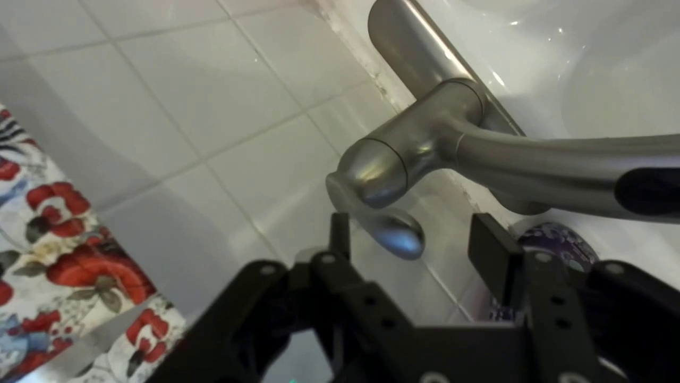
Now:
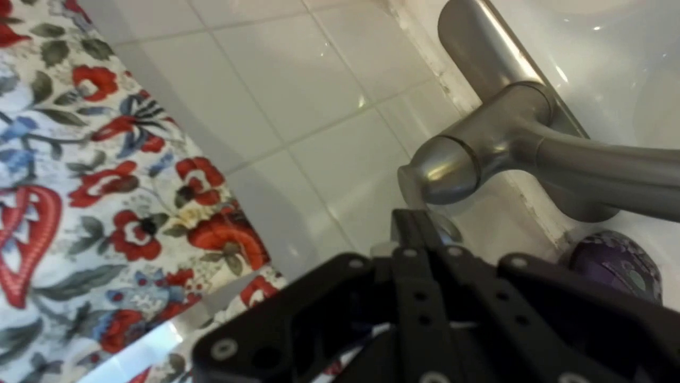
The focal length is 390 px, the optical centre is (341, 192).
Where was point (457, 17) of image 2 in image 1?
[386, 18]
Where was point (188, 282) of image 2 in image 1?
[53, 326]
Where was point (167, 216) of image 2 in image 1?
[17, 253]
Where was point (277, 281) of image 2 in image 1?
[167, 313]
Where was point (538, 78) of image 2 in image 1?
[469, 75]
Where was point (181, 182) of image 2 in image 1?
[33, 212]
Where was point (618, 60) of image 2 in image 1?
[542, 52]
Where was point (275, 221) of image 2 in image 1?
[192, 242]
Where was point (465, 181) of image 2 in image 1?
[393, 184]
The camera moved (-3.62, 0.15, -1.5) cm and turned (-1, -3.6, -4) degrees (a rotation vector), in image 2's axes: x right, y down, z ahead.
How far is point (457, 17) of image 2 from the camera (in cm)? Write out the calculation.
Same point in image 1: (386, 18)
Lens distortion: small
With the camera's turn undone = (386, 18) rotated by (1, 3.6, 4) degrees = (424, 12)
Parallax in x = 424 - 457 = -33 px
Pixels from centre = 424 - 341 = 83 px
Depth = (focal length × move right - pixels from centre × move ahead) / parallax = (390 × (-3.62) - 83 × (-1.5)) / (-33) = (-1411.8 - (-124.5)) / (-33) = -1287.3 / (-33) = 39.0 cm
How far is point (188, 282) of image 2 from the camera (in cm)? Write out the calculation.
Same point in image 1: (53, 326)
Lens distortion: small
With the camera's turn undone = (53, 326) rotated by (1, 3.6, 4) degrees = (83, 294)
Parallax in x = 83 - 188 = -105 px
Pixels from centre = 83 - 341 = -258 px
Depth = (focal length × move right - pixels from centre × move ahead) / parallax = (390 × (-3.62) - (-258) × (-1.5)) / (-105) = (-1411.8 - 387) / (-105) = -1798.8 / (-105) = 17.1 cm
